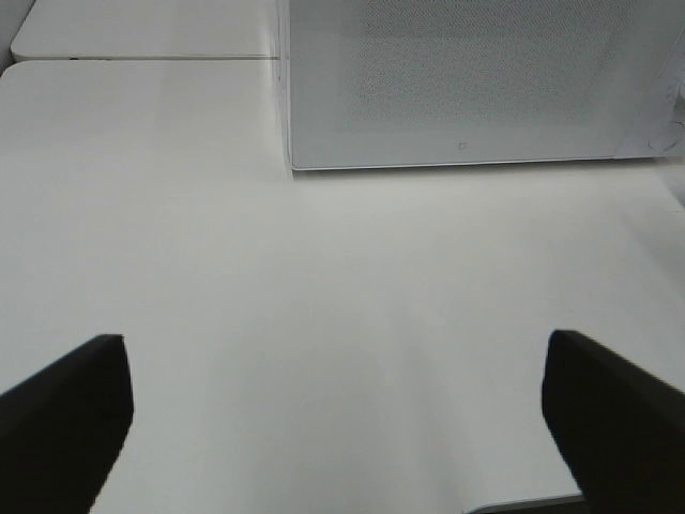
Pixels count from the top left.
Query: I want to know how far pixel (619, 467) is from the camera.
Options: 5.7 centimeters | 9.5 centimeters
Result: 9.5 centimeters
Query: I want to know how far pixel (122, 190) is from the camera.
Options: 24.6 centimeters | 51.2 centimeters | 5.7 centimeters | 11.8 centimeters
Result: 51.2 centimeters
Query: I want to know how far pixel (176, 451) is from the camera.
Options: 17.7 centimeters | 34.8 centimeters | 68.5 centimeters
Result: 34.8 centimeters
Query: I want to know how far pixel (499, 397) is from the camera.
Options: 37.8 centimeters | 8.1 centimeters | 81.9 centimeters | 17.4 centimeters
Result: 37.8 centimeters
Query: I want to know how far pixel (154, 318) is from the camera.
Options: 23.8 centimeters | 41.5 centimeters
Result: 41.5 centimeters
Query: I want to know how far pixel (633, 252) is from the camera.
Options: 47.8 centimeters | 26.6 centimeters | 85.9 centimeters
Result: 47.8 centimeters
